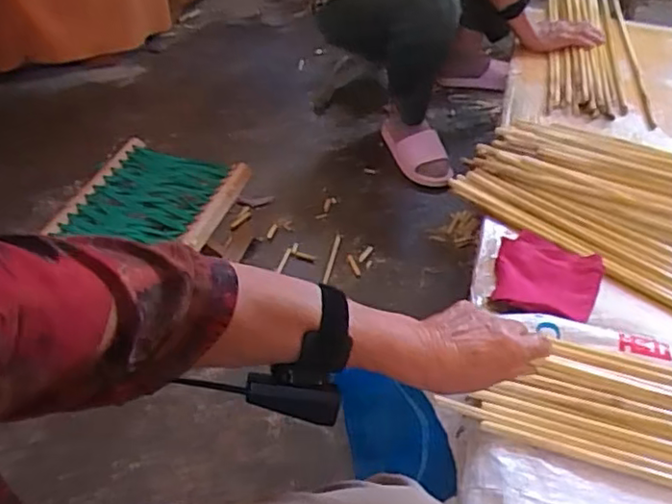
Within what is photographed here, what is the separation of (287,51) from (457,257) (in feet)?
2.64

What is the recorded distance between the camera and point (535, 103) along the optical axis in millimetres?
1103

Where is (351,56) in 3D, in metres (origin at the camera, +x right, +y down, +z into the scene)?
(0.037, -0.469, 1.512)

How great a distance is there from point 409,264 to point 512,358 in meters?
0.66

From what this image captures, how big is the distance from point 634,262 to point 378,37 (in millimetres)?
657

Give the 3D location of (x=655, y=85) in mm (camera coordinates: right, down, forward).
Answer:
(583, -304, 1133)

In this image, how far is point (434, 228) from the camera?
1.19 metres

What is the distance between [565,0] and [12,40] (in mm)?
1227

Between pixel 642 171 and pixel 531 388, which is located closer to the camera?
pixel 531 388

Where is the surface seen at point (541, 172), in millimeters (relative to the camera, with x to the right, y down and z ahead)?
(296, -114, 897)

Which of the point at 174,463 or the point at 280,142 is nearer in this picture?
the point at 174,463

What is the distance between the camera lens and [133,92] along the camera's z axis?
149.1cm

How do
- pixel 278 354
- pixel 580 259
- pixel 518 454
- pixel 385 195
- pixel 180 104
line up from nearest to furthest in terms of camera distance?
1. pixel 278 354
2. pixel 518 454
3. pixel 580 259
4. pixel 385 195
5. pixel 180 104

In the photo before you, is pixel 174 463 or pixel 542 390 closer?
pixel 542 390

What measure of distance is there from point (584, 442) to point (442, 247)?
632 mm

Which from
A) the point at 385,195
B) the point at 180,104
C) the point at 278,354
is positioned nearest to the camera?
the point at 278,354

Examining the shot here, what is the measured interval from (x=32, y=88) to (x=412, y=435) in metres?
1.25

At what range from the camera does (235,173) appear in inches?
40.77

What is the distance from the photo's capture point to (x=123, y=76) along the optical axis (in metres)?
1.53

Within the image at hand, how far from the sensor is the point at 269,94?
148.0 centimetres

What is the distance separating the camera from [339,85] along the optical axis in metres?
1.55

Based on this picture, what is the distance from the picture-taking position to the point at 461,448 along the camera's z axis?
587 mm

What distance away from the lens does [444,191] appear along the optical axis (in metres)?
1.28
